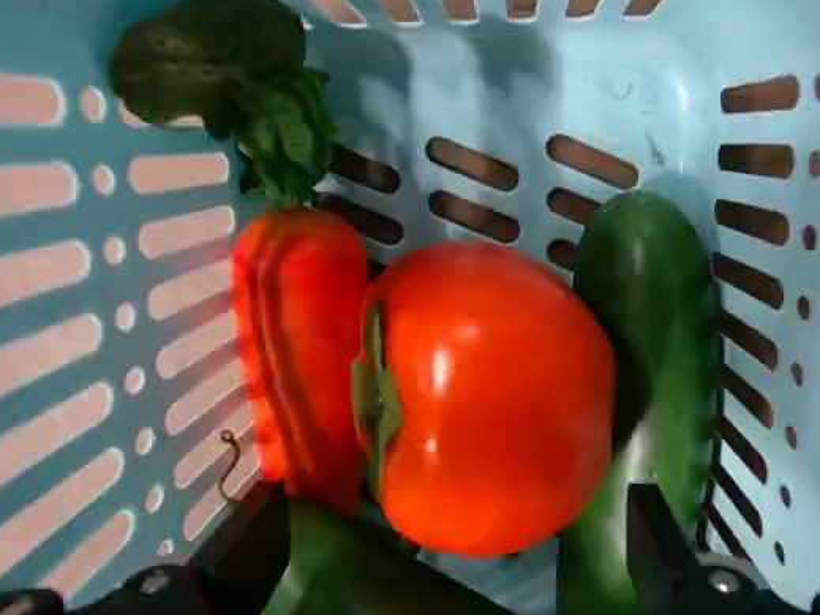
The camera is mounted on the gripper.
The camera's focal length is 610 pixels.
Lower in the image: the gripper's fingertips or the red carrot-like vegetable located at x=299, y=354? In the image, the gripper's fingertips appear lower than the red carrot-like vegetable located at x=299, y=354.
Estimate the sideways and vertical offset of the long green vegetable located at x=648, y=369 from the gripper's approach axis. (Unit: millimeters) The sideways and vertical offset from the gripper's axis to the long green vegetable located at x=648, y=369 is 54 millimeters to the right and 24 millimeters up.
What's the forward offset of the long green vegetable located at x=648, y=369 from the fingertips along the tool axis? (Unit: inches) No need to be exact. 1 inch.
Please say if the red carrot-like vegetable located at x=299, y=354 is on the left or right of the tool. Left.
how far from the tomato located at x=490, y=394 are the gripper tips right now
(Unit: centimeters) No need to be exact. 3 centimeters.
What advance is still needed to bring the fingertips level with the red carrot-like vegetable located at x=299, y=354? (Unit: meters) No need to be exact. 0.03 meters.
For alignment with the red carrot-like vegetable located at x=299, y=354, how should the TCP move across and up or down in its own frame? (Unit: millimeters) Move the gripper 51 millimeters to the left and 27 millimeters up.
